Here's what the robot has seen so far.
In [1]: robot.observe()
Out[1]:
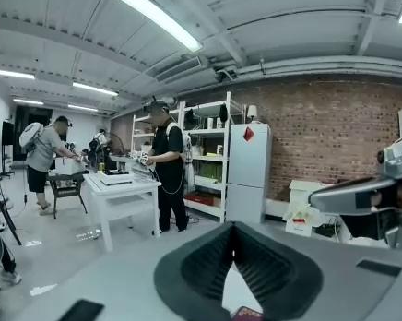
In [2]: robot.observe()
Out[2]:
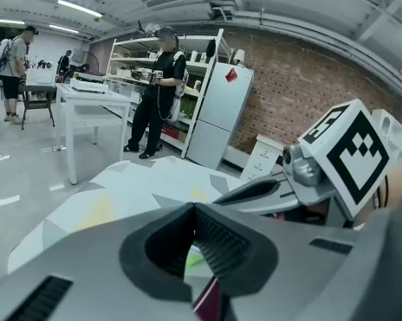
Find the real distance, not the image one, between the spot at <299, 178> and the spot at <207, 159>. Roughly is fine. ~184 cm
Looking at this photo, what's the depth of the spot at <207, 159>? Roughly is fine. ~196 cm
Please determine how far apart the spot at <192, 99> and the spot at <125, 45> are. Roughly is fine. ~251 cm
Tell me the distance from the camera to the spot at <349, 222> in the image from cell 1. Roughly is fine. ~10 cm
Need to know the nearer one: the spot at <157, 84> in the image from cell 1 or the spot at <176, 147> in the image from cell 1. the spot at <176, 147> in the image from cell 1
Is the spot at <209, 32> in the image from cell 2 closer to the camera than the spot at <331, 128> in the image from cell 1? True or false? false
